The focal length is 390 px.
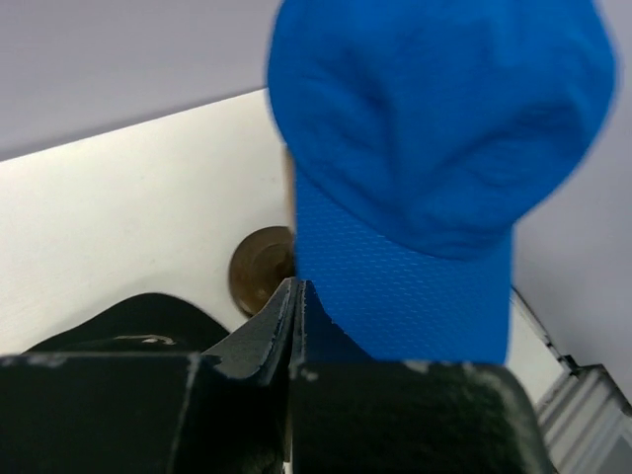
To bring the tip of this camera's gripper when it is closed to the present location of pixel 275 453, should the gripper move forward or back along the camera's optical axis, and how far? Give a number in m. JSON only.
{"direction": "back", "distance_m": 0.080}

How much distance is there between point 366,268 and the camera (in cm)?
21.6

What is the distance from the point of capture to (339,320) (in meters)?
0.21

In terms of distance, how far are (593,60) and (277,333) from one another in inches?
7.05

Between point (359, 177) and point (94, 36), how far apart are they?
429 mm

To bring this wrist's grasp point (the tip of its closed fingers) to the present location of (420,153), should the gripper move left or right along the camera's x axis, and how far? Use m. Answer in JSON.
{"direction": "right", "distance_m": 0.054}

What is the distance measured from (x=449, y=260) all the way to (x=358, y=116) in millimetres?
95

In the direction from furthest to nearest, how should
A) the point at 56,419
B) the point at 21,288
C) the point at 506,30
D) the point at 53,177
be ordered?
1. the point at 53,177
2. the point at 21,288
3. the point at 506,30
4. the point at 56,419

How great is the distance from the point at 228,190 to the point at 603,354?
686 mm

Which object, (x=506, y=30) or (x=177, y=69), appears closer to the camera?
(x=506, y=30)

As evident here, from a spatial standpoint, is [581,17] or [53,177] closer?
[581,17]

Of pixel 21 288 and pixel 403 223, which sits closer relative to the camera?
pixel 403 223

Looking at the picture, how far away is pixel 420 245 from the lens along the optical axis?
0.21m

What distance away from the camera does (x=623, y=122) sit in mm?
496

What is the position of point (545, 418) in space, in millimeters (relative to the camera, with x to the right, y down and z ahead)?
(368, 281, 610)

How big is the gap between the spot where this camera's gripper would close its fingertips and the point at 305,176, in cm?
9.0

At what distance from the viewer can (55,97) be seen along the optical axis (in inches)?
19.29

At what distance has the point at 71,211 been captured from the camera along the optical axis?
513 millimetres

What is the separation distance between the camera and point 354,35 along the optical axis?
16.9cm

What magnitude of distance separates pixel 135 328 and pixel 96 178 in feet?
0.90

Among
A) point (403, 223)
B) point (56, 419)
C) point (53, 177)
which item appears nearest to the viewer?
point (56, 419)

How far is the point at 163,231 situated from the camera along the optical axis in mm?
540

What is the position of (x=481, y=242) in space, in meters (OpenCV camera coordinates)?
(0.090, 0.001, 0.208)

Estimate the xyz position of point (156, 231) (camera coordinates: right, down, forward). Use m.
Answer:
(-0.219, -0.014, 0.537)

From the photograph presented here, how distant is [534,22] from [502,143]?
0.05 meters

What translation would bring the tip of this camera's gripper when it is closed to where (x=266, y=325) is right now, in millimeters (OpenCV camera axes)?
(-7, 4, -53)

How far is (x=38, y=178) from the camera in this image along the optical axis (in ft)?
1.70
